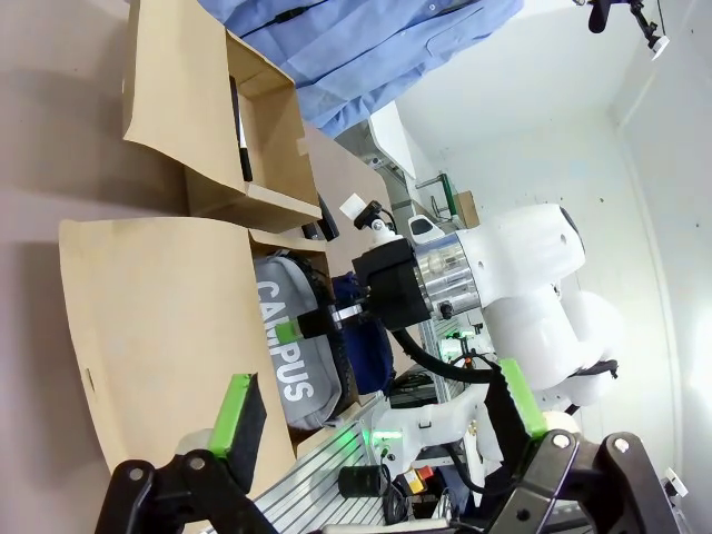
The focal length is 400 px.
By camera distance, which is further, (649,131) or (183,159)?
(649,131)

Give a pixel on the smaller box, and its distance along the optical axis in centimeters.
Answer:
(257, 134), 60.8 centimeters

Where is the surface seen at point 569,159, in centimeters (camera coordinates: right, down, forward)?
(180.9, -96.1, 300.7)

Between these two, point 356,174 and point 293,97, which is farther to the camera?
point 356,174

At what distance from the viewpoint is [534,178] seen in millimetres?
3125

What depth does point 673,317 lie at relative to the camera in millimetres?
2550

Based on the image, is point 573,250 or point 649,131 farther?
point 649,131

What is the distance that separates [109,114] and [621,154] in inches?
143.55

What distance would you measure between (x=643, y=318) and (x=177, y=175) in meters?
3.45

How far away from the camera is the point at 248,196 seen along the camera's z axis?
1.347ft

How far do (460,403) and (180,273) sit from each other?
0.86 metres

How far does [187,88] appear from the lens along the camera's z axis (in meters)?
0.31

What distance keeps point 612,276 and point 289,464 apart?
3288 millimetres

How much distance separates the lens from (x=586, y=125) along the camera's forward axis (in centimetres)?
294.0

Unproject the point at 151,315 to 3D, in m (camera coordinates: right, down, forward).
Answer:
(-0.151, 0.031, 0.273)

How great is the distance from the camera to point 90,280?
0.782 feet

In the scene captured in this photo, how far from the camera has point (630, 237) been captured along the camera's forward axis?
2783 millimetres

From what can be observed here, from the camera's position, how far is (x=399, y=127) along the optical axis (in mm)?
1826

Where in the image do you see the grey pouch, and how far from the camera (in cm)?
(292, 356), 45.3 cm
